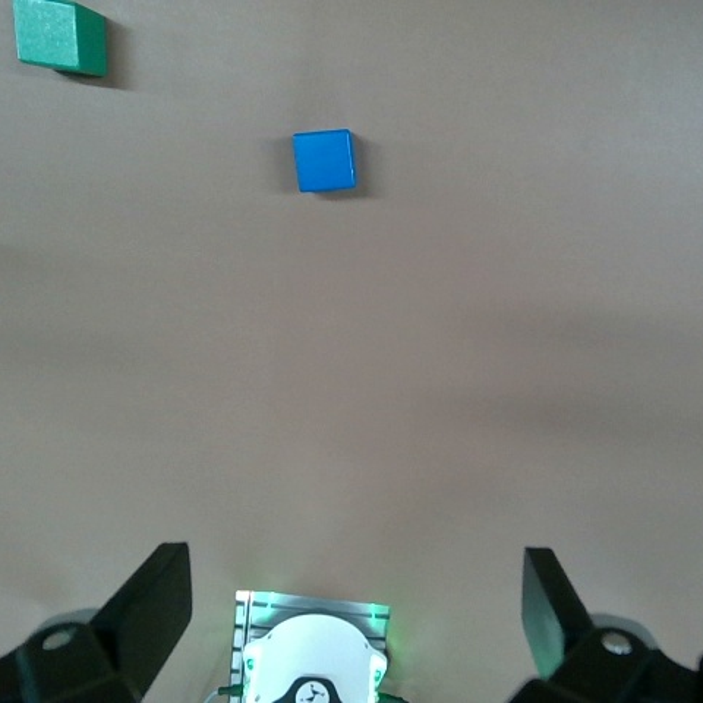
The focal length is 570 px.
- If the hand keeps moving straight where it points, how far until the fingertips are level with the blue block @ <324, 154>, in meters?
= 0.355
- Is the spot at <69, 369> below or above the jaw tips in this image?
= above
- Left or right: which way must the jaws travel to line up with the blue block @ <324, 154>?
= left
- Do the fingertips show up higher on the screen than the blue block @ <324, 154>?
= no
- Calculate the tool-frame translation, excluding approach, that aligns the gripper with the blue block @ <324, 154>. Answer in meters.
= 0.052 left and 0.194 up
